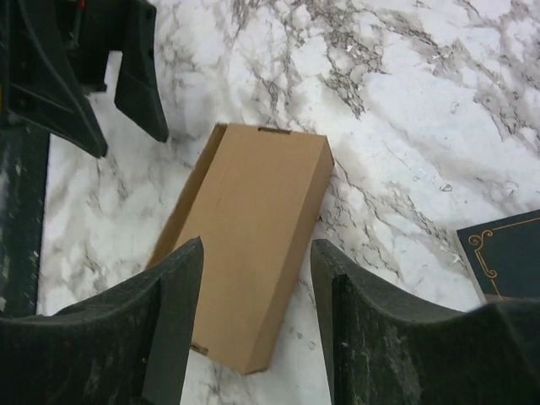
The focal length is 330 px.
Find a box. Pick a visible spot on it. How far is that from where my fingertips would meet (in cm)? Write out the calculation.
Where the fingertips would meet: at (256, 245), depth ~ 14.9 cm
Box: at (251, 196), depth ~ 26.0 cm
Forward = object depth - fingertip depth = 26.0 - 14.9 = 11.1 cm
Right of the fingertips ~ -0.9 cm
Down from the fingertips ~ -2.4 cm
Total distance = sqrt(forward**2 + right**2 + down**2) = sqrt(11.1**2 + (-0.9)**2 + (-2.4)**2) = 11.4 cm
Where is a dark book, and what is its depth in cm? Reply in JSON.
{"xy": [499, 249], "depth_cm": 23.3}
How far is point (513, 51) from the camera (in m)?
0.30
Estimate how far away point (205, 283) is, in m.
0.24
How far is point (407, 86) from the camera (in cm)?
31.4
